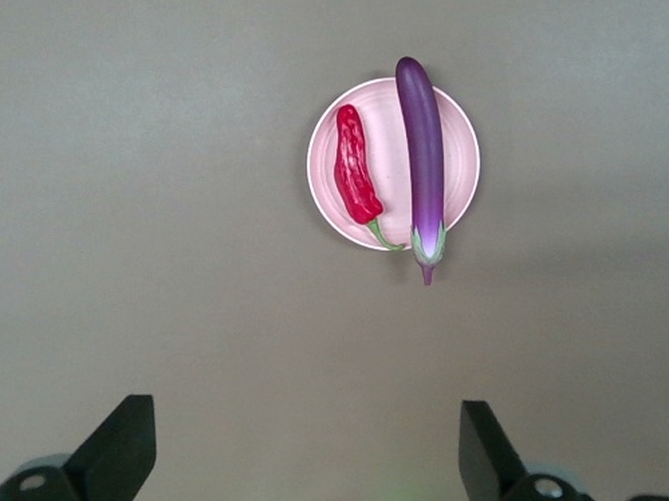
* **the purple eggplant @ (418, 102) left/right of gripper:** Right.
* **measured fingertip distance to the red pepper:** 18 inches.
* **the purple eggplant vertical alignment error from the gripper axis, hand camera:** 7 inches up.
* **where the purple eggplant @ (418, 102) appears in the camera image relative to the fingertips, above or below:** Above.
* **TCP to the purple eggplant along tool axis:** 15 inches.
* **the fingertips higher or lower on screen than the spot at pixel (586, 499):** Higher.
